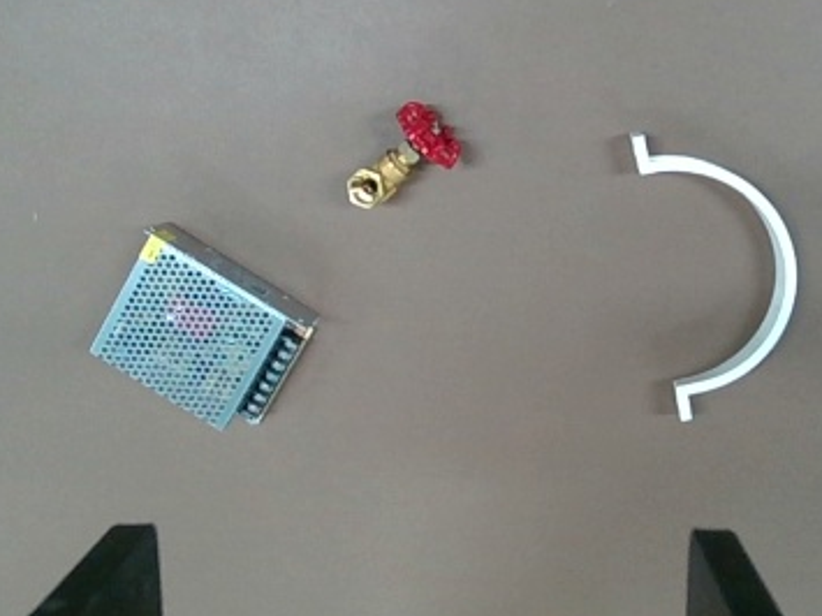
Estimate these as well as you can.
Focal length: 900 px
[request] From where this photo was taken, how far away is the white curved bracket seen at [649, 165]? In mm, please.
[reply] The camera is 587mm from the white curved bracket seen at [649, 165].
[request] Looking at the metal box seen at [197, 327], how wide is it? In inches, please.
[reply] About 5.0in across.
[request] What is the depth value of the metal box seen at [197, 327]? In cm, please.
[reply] That's 62.1cm.
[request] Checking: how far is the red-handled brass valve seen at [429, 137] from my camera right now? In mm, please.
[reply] Estimated at 574mm.
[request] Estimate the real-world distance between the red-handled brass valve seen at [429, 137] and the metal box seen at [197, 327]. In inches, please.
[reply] Approximately 8.3in.
